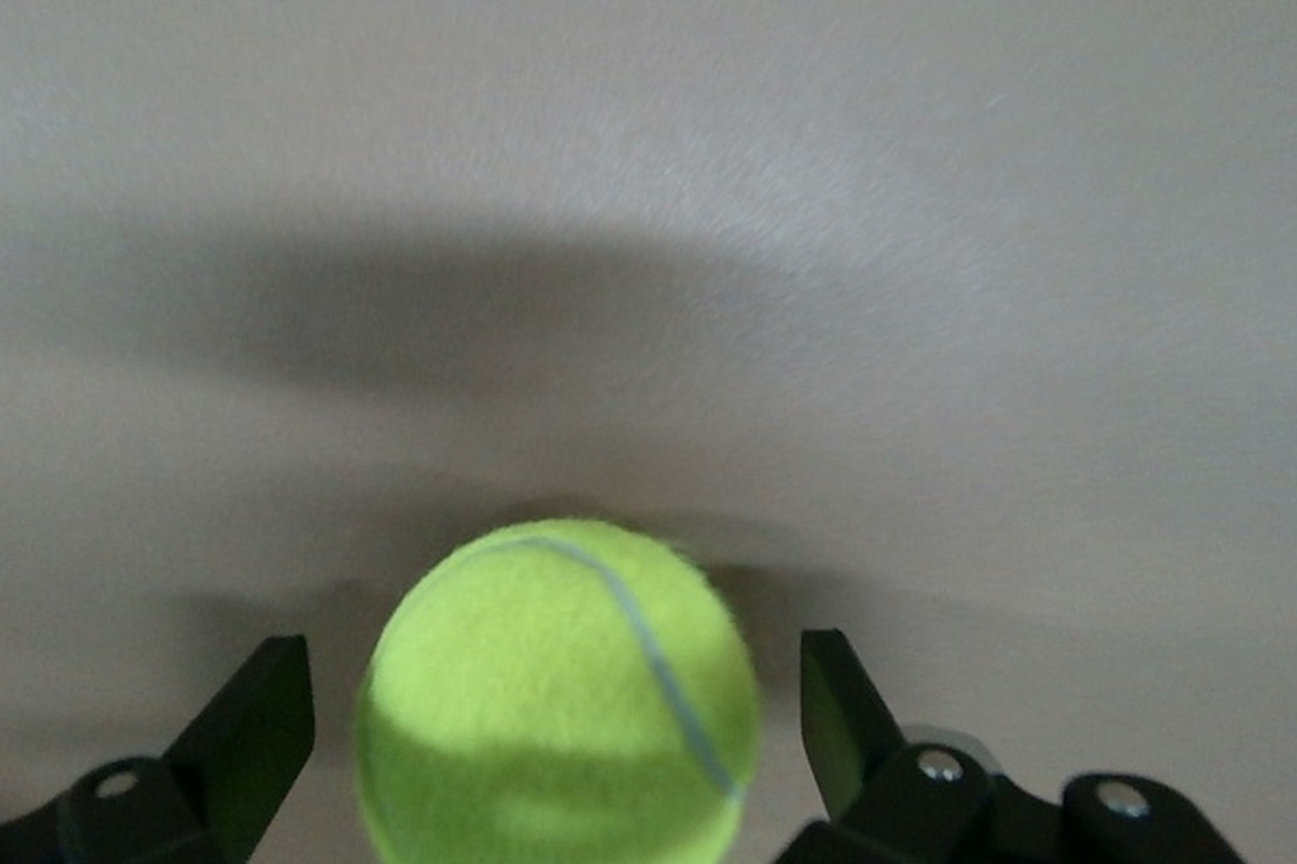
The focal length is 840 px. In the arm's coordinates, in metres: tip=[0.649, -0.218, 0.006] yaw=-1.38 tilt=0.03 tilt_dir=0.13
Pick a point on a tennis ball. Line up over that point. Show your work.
Tennis ball: at (561, 712)
Spot straight below the gripper: (558, 653)
Gap right in the picture ≈ 0.003 m
Gap up in the picture ≈ 0.006 m (as if seen from straight overhead; perspective puts the point's pixel below the landing spot)
Picture right, in the arm's axes = (cos(yaw), sin(yaw)) = (cos(-1.38), sin(-1.38)) = (0.190, -0.982)
Picture up, in the arm's axes = (-sin(yaw), cos(yaw)) = (0.982, 0.190)
Move = gap right * picture right + gap up * picture up = 0.003 * (0.190, -0.982) + 0.006 * (0.982, 0.190) = (0.006, -0.002) m
Target = tip + move = (0.649, -0.218) + (0.006, -0.002) = (0.655, -0.220) m
Length of the move = sqrt(0.006^2 + (-0.002)^2) = 0.006 m
Already lined up (within 0.02 m)? 0.006 < 0.02, so yes
